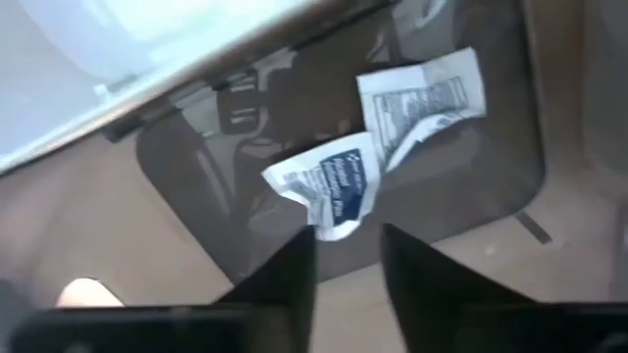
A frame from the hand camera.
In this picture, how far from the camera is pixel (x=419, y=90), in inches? 5.2 inches
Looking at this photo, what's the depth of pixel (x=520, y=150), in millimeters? 148 millimeters
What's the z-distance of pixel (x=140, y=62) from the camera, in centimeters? 12.4 centimeters
